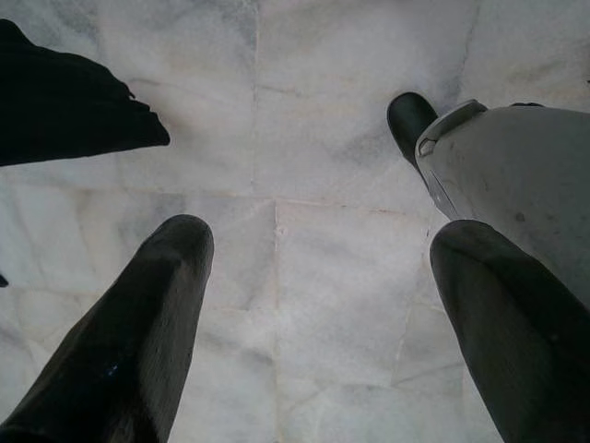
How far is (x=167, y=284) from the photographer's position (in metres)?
0.07

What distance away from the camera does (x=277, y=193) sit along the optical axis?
63.1cm

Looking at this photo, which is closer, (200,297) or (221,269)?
(200,297)

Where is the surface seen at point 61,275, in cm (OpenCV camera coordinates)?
(-50.4, 11.3, 78.8)

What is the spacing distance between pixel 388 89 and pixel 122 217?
52.6 centimetres

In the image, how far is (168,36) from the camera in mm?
574

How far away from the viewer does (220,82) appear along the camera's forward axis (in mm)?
586

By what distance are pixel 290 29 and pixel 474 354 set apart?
1.827 feet

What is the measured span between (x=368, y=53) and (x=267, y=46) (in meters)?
0.15

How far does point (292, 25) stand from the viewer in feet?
1.77

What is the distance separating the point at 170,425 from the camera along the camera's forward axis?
2.94 inches

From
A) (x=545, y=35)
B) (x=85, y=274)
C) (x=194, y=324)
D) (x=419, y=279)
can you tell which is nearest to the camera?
(x=194, y=324)

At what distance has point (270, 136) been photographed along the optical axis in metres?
0.60

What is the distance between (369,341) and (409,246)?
0.20 metres

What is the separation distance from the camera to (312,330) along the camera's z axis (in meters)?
0.71

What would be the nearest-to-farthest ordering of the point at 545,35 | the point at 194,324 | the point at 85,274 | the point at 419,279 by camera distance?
the point at 194,324 → the point at 545,35 → the point at 419,279 → the point at 85,274

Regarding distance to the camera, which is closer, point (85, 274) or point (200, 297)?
point (200, 297)

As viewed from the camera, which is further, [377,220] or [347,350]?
[347,350]

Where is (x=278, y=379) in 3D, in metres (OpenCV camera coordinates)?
(-0.036, 0.324, 0.765)

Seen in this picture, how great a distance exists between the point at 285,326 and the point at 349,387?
18.1 centimetres

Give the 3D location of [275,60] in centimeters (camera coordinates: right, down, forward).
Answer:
(-3.2, -24.5, 56.0)

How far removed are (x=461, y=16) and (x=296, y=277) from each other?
1.558ft

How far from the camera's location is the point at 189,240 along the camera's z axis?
0.09m
